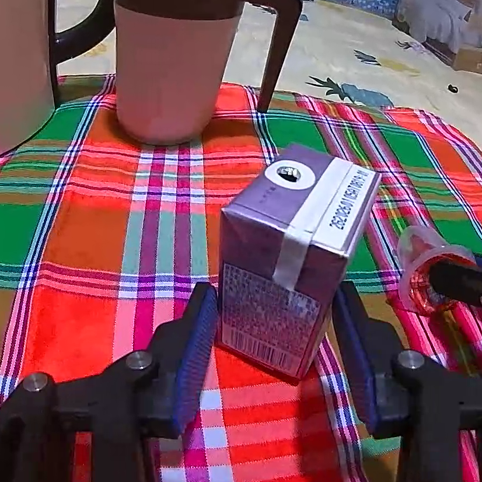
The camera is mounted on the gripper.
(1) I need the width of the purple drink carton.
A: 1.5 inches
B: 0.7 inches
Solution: A
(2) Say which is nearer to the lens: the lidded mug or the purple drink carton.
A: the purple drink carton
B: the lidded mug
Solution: A
